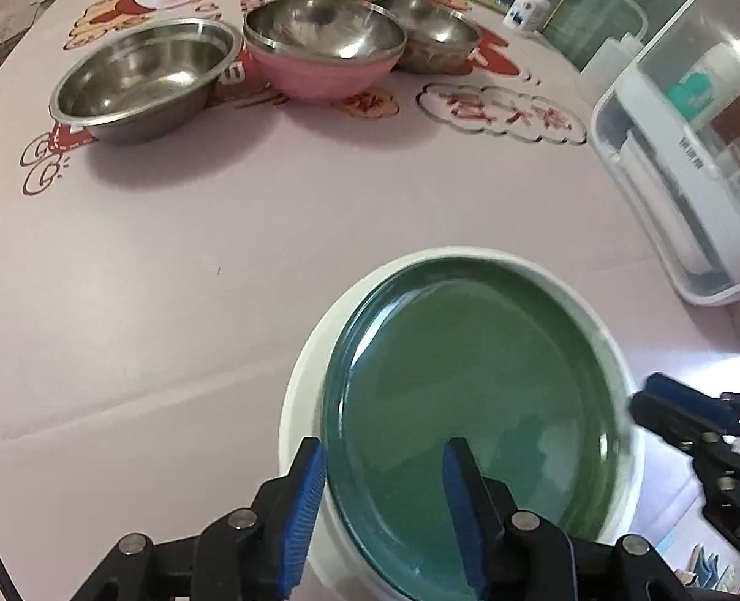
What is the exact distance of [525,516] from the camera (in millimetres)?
69

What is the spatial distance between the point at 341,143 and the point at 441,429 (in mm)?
206

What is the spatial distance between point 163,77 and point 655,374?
1.334ft

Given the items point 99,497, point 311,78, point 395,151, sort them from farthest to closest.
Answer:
1. point 395,151
2. point 311,78
3. point 99,497

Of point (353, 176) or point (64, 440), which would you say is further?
point (353, 176)

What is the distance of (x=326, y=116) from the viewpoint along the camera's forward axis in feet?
0.88

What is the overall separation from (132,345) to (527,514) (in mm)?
194

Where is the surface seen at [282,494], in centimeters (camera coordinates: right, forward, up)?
(-2.3, 8.3, -4.8)

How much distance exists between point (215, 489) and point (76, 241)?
178mm

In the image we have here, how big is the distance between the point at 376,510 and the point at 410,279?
3.95 inches

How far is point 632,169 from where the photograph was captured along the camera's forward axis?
306mm

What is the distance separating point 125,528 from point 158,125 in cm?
24.7

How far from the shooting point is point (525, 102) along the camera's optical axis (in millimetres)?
352

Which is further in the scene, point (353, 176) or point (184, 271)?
point (353, 176)

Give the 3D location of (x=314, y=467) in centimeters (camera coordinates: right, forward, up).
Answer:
(-1.6, 10.0, -4.8)

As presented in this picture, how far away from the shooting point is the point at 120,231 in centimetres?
19.6

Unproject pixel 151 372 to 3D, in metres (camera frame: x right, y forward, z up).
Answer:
(-0.113, 0.169, -0.034)

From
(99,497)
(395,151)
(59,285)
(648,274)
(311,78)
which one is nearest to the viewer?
(99,497)

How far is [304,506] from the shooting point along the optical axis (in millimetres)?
83

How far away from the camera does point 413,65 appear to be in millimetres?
303

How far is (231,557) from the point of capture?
0.188ft

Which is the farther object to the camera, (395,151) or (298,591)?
(395,151)

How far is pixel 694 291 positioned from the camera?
27.0 cm
